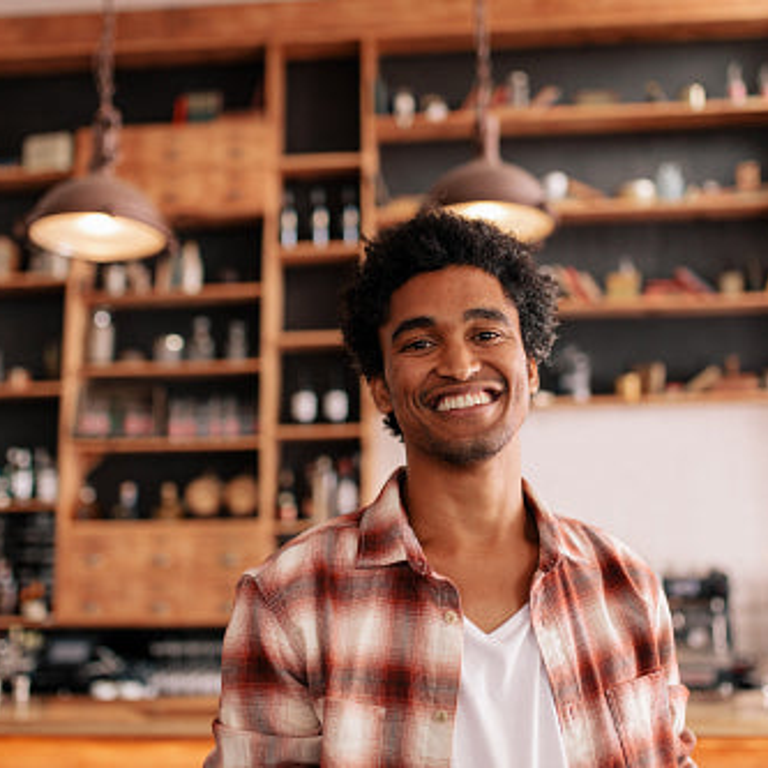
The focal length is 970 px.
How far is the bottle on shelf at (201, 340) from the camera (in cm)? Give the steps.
Edge pixels: (201, 315), (201, 360)
Real size ≈ 23.0 cm
Size in pixels = 360 - 315 = 45 px
Distance from the camera = focal length * real size / size in pixels = 970 * 23.0 / 45 = 495.8 cm
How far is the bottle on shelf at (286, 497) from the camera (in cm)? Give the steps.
Edge pixels: (288, 466), (288, 522)
Real size ≈ 26.6 cm
Size in pixels = 522 - 466 = 56 px
Distance from the camera = focal length * real size / size in pixels = 970 * 26.6 / 56 = 460.8 cm
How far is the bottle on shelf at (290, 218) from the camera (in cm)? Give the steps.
Edge pixels: (289, 189), (288, 248)
Real size ≈ 29.0 cm
Size in pixels = sqrt((289 - 288)^2 + (248 - 189)^2) = 59 px
Distance from the camera = focal length * real size / size in pixels = 970 * 29.0 / 59 = 476.8 cm
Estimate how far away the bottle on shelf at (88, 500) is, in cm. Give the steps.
Edge pixels: (88, 481), (88, 519)
Real size ≈ 18.9 cm
Size in pixels = 519 - 481 = 38 px
Distance from the camera = focal length * real size / size in pixels = 970 * 18.9 / 38 = 482.4 cm
